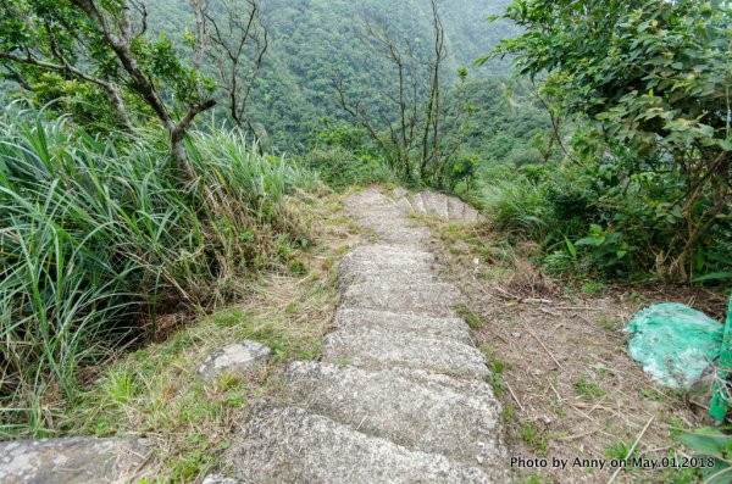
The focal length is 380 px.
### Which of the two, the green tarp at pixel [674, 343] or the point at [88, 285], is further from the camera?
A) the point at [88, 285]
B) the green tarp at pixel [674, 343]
A

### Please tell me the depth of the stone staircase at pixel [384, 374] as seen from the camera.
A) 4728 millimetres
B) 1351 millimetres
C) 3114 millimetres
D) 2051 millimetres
D

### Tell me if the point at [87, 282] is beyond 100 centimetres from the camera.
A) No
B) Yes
B

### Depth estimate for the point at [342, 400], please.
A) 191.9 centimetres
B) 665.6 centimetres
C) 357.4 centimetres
A

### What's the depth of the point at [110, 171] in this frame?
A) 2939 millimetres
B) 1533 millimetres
A

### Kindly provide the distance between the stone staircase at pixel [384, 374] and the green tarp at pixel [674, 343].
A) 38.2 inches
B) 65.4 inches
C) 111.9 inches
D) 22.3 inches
B

